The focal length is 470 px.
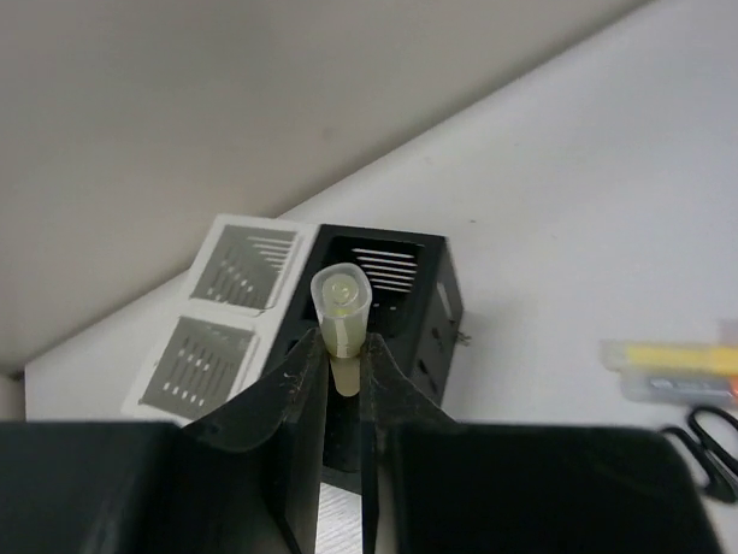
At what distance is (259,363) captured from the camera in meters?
0.344

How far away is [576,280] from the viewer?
0.442 metres

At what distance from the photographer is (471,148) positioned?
0.555 metres

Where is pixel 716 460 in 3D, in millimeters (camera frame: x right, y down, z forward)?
(252, 133, 339)

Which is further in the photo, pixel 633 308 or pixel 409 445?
pixel 633 308

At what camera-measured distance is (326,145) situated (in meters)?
0.548

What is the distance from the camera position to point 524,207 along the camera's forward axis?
496mm

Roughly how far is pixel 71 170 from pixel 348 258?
0.924ft

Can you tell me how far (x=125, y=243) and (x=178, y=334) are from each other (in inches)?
8.07

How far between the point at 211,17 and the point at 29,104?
168 mm

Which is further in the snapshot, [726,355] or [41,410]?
[41,410]

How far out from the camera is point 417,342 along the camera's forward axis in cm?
32.0

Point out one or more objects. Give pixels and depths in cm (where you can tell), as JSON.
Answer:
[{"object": "black mesh cups", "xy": [441, 293]}, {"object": "pale cylindrical highlighter", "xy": [341, 307], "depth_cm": 12.1}]

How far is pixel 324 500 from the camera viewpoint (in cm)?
40.7

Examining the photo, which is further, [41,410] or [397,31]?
[41,410]

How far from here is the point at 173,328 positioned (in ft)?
1.251

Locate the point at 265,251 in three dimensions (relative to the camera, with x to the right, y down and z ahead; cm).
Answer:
(-9.5, -2.4, 43.3)

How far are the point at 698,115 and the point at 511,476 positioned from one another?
0.594m
